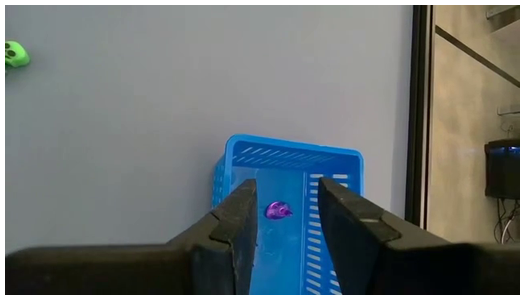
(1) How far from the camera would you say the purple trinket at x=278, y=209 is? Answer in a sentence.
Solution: The range from the camera to the purple trinket at x=278, y=209 is 21.7 cm.
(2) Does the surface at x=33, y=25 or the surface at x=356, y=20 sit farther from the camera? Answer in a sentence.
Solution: Of the surface at x=33, y=25 and the surface at x=356, y=20, the one farther from the camera is the surface at x=356, y=20.
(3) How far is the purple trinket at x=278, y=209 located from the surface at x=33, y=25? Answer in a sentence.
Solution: Taking depth into account, the purple trinket at x=278, y=209 and the surface at x=33, y=25 are 20.5 cm apart.
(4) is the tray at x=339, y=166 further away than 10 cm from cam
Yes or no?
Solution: yes
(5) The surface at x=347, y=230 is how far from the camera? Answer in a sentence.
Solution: The camera's distance to the surface at x=347, y=230 comes out to 7.8 cm.
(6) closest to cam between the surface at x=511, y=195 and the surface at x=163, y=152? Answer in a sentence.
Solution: In the depth comparison of the surface at x=511, y=195 and the surface at x=163, y=152, the closer one is the surface at x=163, y=152.
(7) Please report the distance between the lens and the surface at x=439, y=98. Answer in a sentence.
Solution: The estimated depth of the surface at x=439, y=98 from the camera is 184.9 cm.
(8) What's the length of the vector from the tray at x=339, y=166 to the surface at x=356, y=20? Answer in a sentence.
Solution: The actual distance between the tray at x=339, y=166 and the surface at x=356, y=20 is close to 18.8 cm.
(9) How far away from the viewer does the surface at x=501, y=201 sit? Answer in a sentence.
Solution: The surface at x=501, y=201 lies at roughly 207.4 cm from the camera.
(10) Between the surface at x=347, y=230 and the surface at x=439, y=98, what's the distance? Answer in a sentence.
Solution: The surface at x=439, y=98 lies at a distance from the surface at x=347, y=230 of about 220.3 cm.
